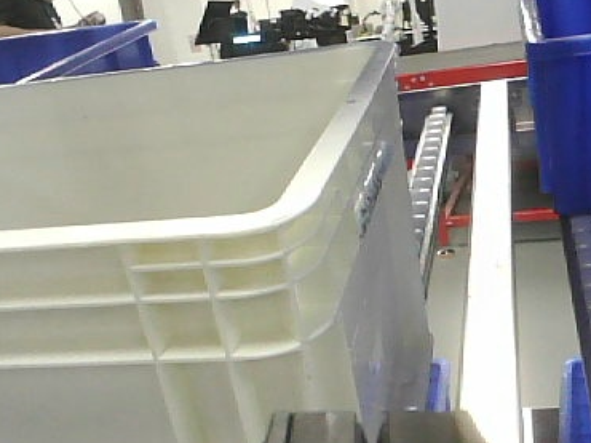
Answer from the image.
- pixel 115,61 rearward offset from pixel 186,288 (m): 0.886
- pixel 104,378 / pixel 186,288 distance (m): 0.053
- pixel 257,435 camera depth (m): 0.302
